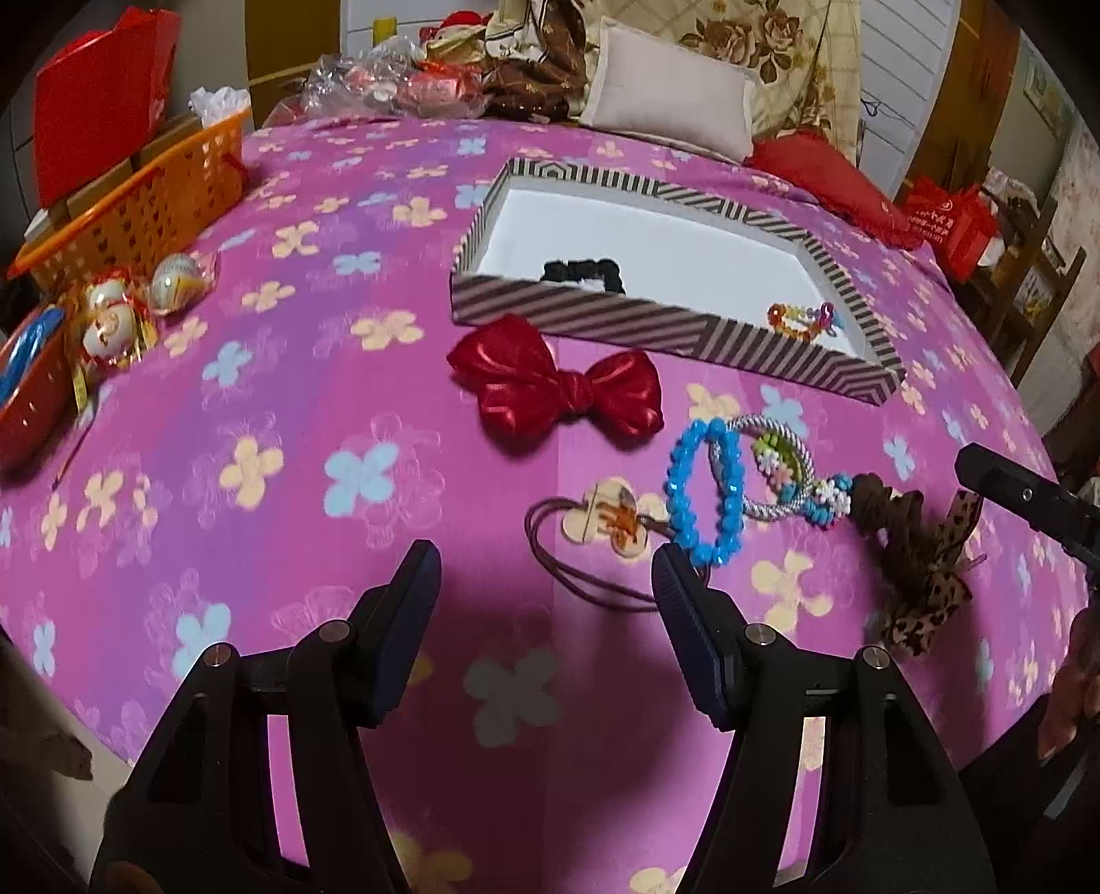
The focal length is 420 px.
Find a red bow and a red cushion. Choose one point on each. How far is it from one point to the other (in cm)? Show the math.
Red bow: at (506, 361), depth ≈ 19.8 cm
Red cushion: at (804, 159), depth ≈ 61.3 cm
Gap across the image ≈ 80.7 cm
Depth gap = 61.3 - 19.8 = 41.5 cm
Total distance = √(gap across the image² + depth gap²) = √(80.7² + 41.5²) = 90.7 cm
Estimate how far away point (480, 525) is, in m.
0.17
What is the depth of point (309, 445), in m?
0.18
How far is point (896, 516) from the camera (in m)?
0.17
